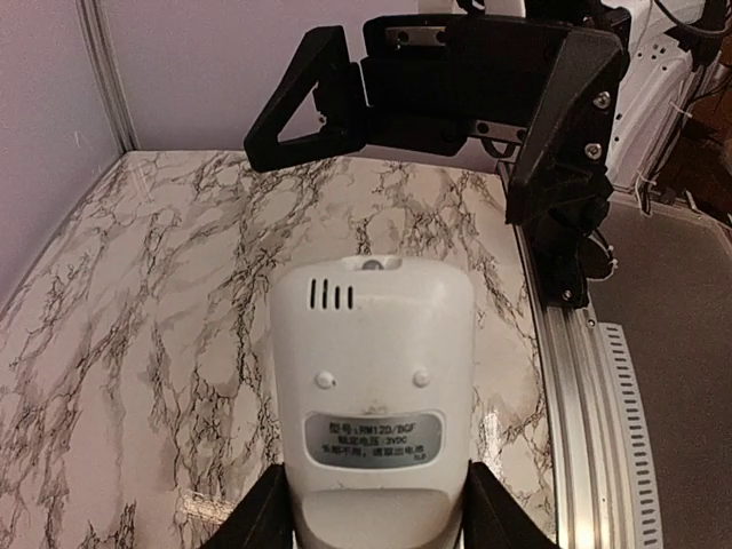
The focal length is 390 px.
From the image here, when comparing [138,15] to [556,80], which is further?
[138,15]

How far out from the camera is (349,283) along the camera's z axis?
75 mm

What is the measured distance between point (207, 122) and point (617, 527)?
83.1 centimetres

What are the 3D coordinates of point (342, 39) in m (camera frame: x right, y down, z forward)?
(-0.014, -0.112, 0.154)

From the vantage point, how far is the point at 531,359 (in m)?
0.39

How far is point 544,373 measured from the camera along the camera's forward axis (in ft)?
1.24

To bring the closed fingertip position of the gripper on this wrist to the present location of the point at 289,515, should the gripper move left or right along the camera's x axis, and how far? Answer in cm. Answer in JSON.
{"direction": "left", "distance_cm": 2.3}

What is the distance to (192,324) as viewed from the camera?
1.291 ft

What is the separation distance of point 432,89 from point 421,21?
1.36 inches

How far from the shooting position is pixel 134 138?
2.123ft

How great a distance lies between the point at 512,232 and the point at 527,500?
13.95 inches

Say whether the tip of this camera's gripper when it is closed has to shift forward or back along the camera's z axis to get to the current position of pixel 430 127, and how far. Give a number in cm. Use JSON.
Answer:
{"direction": "forward", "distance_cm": 8.0}

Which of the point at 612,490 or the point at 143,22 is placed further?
the point at 143,22

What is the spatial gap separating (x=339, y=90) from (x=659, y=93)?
37.9 centimetres

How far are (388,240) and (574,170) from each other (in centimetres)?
36.6

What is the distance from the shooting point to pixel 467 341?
7.8 centimetres

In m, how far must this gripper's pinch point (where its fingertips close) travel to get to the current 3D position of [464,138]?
0.15

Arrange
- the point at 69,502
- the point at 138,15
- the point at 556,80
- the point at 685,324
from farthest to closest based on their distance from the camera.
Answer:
the point at 138,15, the point at 685,324, the point at 69,502, the point at 556,80

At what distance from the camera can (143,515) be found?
260 millimetres

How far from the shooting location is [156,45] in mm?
506

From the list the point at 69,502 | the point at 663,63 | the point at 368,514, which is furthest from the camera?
the point at 663,63

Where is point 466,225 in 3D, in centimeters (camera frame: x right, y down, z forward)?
(12.8, -7.9, 52.0)

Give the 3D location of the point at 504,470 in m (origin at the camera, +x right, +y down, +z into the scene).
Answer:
(0.121, 0.172, 0.312)

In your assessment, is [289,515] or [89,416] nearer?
[289,515]

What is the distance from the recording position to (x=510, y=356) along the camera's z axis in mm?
391

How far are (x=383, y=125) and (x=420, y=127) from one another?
20 millimetres

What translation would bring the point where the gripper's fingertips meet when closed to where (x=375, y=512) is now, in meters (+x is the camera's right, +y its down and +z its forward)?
(-0.001, -0.002, -0.018)
